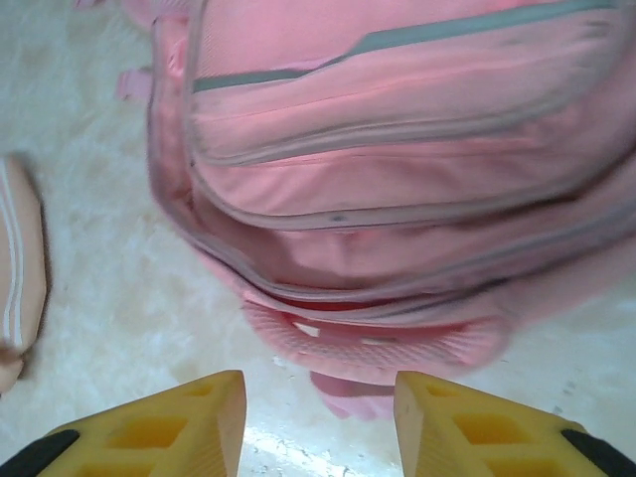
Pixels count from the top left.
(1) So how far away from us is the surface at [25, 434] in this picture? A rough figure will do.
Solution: 35 cm
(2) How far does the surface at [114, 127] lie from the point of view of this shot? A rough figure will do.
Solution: 37 cm
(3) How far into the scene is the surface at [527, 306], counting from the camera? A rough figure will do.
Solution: 17 cm
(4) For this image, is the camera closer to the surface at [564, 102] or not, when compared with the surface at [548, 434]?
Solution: No
